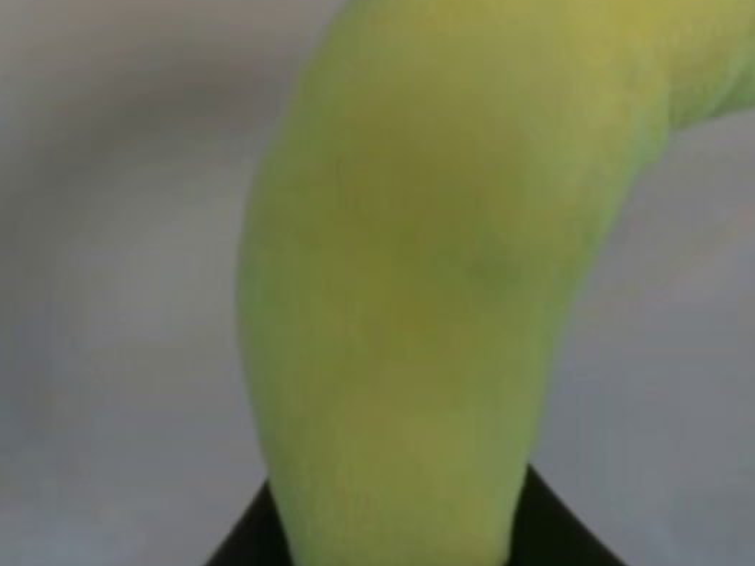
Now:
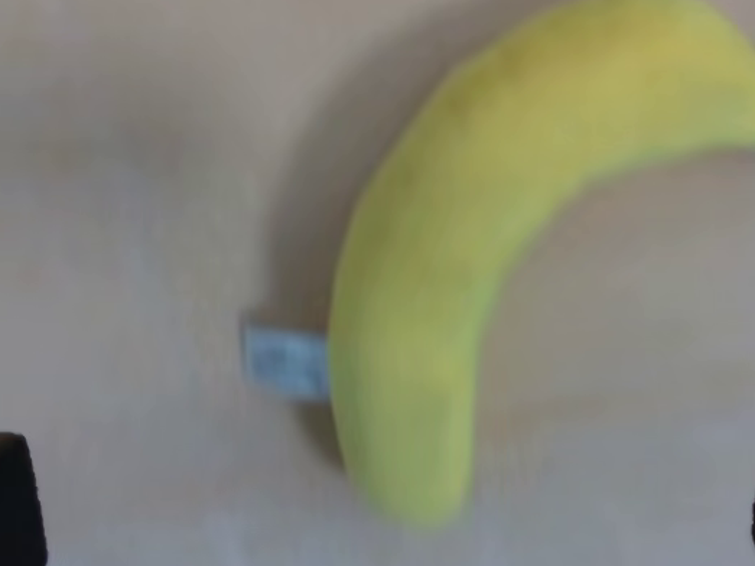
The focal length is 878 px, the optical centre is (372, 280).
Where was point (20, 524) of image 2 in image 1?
on the gripper
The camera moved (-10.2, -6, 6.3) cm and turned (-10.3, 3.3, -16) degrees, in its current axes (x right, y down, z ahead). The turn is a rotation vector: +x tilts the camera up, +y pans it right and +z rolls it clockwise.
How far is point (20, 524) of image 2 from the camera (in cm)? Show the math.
In image 1: it moves with the camera, so can't triangulate
Depth ≈ 11.5 cm
